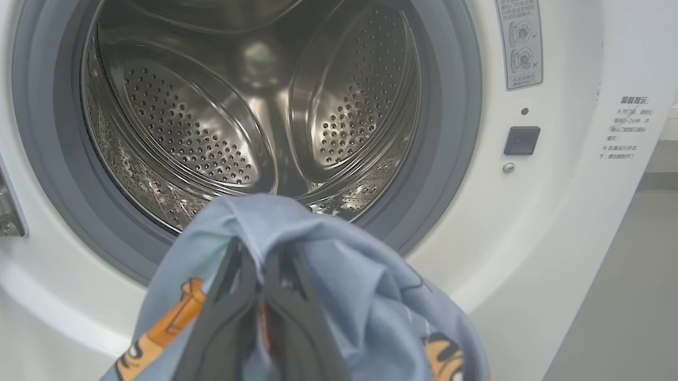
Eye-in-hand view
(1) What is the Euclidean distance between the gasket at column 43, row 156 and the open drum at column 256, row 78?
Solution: I'd say 36 cm.
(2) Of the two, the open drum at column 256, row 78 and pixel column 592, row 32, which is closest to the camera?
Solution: That would be pixel column 592, row 32.
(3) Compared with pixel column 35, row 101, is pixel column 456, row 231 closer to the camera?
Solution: No.
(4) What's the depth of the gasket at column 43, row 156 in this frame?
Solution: Around 25 cm.
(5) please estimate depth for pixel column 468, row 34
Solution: It's roughly 26 cm from the lens.
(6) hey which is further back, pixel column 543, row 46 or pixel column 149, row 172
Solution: Pixel column 149, row 172 is the more distant one.
